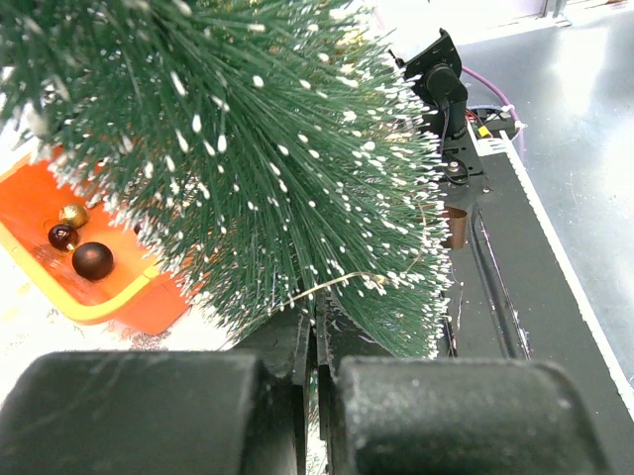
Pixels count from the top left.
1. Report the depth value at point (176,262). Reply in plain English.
That's 4.2in.
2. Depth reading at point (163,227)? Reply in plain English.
Looks like 3.9in.
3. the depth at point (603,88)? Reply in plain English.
I'd estimate 21.4in.
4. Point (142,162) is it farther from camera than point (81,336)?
no
